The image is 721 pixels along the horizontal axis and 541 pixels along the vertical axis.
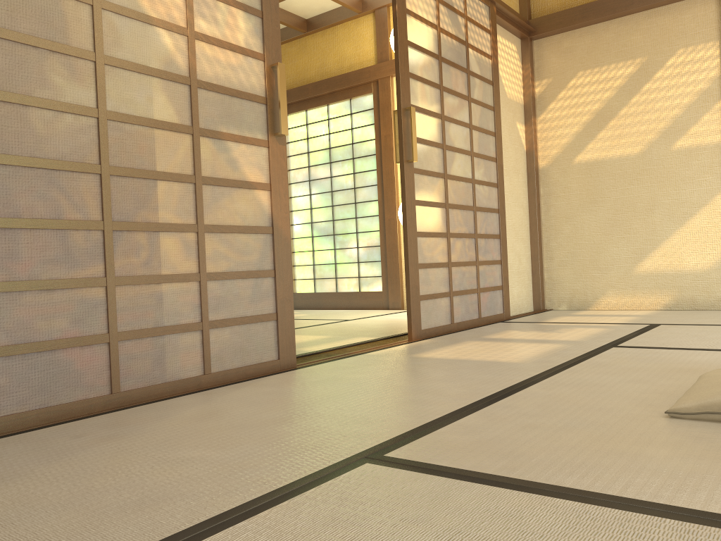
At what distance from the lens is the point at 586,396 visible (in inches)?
72.2

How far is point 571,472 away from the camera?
1195 millimetres

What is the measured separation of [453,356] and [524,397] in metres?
0.89

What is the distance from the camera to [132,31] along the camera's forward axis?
2.12 metres

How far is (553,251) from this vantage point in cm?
512

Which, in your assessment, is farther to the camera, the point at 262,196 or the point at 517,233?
the point at 517,233

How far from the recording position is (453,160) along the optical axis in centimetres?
391

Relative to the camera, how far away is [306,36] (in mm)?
6608

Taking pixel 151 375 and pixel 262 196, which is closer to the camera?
pixel 151 375

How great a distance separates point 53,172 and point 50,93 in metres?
0.24

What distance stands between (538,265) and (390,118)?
2018 millimetres

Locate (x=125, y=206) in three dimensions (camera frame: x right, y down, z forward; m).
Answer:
(-0.78, -0.21, 2.07)

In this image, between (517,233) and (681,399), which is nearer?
(681,399)

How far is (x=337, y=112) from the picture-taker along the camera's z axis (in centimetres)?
641

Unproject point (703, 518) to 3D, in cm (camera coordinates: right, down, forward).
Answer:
(53, 38, 96)

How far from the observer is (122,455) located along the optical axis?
146 cm

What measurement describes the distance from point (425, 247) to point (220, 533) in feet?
8.98

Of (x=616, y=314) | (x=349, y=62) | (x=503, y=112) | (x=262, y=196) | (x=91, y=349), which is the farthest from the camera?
(x=349, y=62)

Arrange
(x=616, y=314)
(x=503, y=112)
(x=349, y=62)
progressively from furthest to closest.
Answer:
(x=349, y=62) → (x=503, y=112) → (x=616, y=314)

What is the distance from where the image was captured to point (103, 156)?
2009mm

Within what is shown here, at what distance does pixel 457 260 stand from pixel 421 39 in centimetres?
134

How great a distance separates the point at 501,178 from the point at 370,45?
2448 millimetres

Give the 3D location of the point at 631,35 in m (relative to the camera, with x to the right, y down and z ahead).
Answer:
(2.04, -1.77, 4.71)
